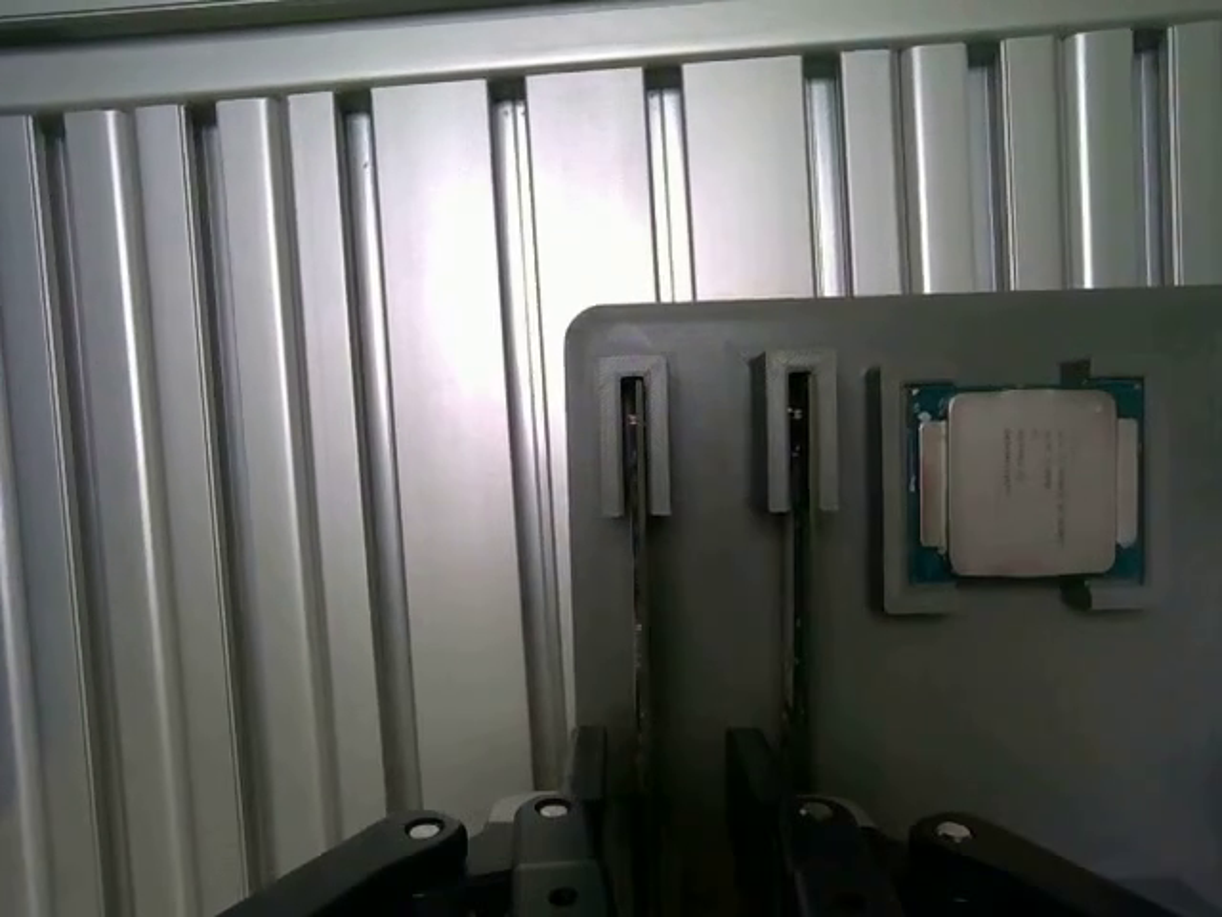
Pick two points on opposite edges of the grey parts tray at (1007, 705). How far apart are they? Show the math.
True size ~ 13.0 cm
Edge pixels: (893, 299), (905, 826)
Size in pixels = sqrt((905 - 893)**2 + (826 - 299)**2) = 527 px
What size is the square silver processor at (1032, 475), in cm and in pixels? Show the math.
True size ~ 4.2 cm
Edge pixels: (1032, 390), (1032, 575)
Size in pixels = 575 - 390 = 185 px
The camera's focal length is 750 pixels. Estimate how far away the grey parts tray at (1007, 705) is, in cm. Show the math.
Distance = focal length * true size / size in pixels = 750 * 13.0 / 527 = 18.5 cm
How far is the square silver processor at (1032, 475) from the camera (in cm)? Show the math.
Distance = focal length * true size / size in pixels = 750 * 4.2 / 185 = 17.0 cm
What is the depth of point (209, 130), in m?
0.20
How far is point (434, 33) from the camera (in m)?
0.19
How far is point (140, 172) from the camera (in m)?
0.20
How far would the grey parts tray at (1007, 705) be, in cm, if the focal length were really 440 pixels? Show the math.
Distance = focal length * true size / size in pixels = 440 * 13.0 / 527 = 10.9 cm
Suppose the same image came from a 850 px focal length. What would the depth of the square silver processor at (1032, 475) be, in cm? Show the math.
Distance = focal length * true size / size in pixels = 850 * 4.2 / 185 = 19.3 cm
